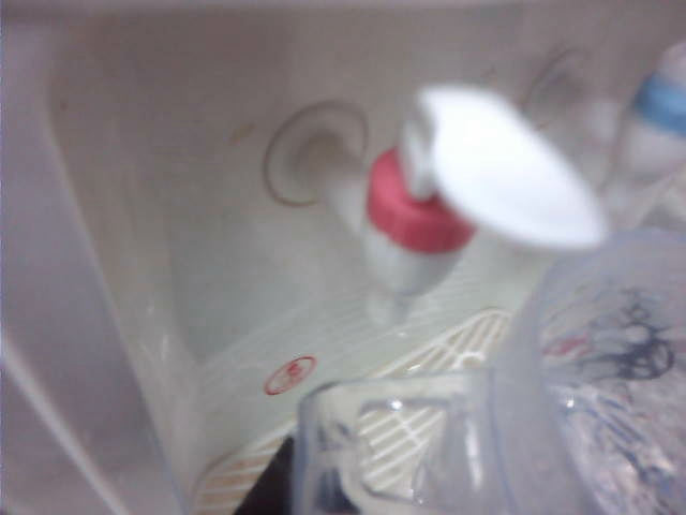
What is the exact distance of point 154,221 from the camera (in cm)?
11.8

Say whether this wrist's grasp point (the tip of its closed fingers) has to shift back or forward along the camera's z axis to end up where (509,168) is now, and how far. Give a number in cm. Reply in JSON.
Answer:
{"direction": "back", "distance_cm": 2.1}

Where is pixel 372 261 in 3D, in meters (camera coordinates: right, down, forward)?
(0.005, 0.001, 0.108)

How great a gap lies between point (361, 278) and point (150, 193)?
102 millimetres

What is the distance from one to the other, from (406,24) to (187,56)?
0.186 ft

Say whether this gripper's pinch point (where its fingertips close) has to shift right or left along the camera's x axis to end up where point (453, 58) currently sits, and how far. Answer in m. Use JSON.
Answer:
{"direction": "right", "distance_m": 0.039}

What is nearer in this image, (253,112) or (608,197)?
(253,112)

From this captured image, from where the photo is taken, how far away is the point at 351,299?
0.205m

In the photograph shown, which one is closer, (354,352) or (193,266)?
(193,266)

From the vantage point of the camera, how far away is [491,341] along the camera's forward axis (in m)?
0.311

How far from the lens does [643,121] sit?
151 mm

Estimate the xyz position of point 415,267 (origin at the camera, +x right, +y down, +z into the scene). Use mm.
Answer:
(13, 2, 102)

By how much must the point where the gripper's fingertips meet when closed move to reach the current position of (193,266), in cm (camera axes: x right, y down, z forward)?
(-3.5, -3.6, 4.2)

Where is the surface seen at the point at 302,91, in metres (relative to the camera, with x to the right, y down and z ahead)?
(-0.012, -0.041, 0.118)

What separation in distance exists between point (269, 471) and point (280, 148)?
0.078 m

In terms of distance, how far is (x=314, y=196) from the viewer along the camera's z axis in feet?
0.477

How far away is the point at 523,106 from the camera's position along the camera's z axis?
178 mm

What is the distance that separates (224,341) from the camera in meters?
0.171

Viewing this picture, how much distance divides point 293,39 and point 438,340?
231mm

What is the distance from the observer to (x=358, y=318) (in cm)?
22.1

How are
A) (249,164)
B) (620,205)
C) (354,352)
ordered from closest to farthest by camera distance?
(249,164), (620,205), (354,352)

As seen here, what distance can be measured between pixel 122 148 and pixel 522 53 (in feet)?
0.409

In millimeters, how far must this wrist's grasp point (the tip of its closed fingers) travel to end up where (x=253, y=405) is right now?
132

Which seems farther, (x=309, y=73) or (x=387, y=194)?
(x=309, y=73)

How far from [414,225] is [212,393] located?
131 millimetres

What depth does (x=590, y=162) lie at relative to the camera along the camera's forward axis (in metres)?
0.188

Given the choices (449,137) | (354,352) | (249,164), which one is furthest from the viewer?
(354,352)
